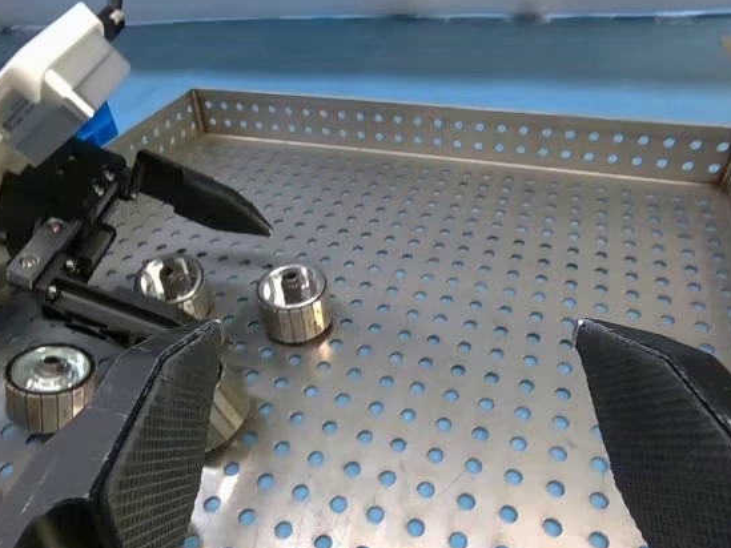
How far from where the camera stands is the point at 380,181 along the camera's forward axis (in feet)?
1.137

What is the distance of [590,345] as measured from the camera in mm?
99

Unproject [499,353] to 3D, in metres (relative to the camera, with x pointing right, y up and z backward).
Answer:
(0.057, -0.034, -0.227)

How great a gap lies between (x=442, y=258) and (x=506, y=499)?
5.22 inches

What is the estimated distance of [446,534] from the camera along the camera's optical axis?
167 millimetres

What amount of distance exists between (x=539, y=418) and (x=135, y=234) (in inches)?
9.63

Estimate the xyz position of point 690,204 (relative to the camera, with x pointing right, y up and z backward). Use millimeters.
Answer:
(185, 40, -306)

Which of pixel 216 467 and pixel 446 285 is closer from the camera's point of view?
pixel 216 467

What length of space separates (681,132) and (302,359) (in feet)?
0.880

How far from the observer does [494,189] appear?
0.331 meters

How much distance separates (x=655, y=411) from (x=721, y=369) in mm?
10

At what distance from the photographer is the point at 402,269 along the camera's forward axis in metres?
0.272

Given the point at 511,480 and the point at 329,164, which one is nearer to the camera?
the point at 511,480

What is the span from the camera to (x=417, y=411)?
0.668 ft

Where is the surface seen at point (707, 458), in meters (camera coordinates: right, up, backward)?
(0.043, -0.023, -0.067)

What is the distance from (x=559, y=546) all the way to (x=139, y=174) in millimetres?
240

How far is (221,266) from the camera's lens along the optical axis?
11.07 inches

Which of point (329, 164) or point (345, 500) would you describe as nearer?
point (345, 500)

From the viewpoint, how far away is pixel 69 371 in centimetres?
19.8

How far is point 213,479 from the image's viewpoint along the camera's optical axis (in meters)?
0.183

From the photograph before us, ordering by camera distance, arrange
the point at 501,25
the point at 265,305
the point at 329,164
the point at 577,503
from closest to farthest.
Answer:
the point at 577,503, the point at 265,305, the point at 329,164, the point at 501,25

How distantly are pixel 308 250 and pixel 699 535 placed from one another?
238 mm

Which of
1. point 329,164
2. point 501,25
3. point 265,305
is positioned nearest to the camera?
point 265,305
